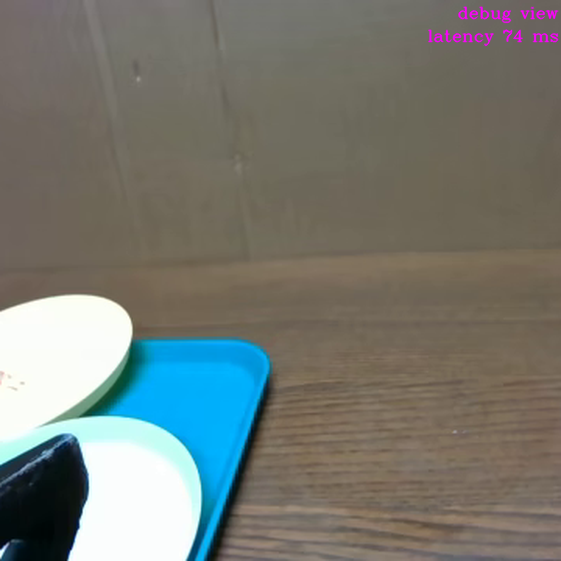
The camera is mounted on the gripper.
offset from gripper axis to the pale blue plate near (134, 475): 4.9 in left and 7.1 in down
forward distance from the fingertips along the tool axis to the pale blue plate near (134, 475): 6.7 in
